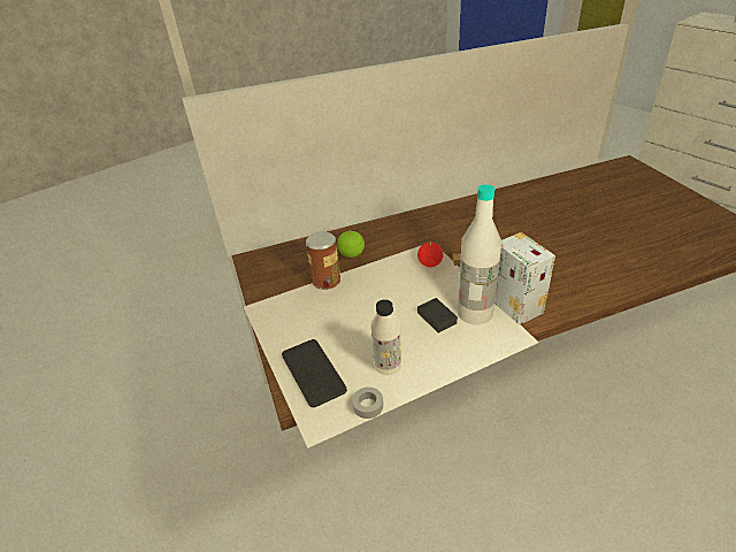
Distance between pixel column 500, row 273 and the bottle at column 480, row 262 please
Answer in a sentence. The straight-line distance between pixel column 500, row 273 and the bottle at column 480, row 262 is 10.7 centimeters.
Judge whether the bottle at column 480, row 262 lies more than 60 centimeters away from the camera. Answer yes or no. Yes
Give the depth of pixel column 500, row 273 relative to the camera. Answer in a sentence. In camera coordinates, pixel column 500, row 273 has a depth of 106.0 centimeters.
Give the depth of the can at column 323, row 260 relative to the camera. Answer in a sentence. The distance between the lens and the can at column 323, row 260 is 113.9 centimeters.
depth check: pixel column 313, row 266 beyond pixel column 173, row 401? Answer yes or no. No
What distance separates pixel column 328, row 245 from the camera? Answer in a sentence. The camera is separated from pixel column 328, row 245 by 112.4 centimeters.
Is distance camera to pixel column 520, row 312 smaller than 140 centimeters? Answer yes or no. Yes
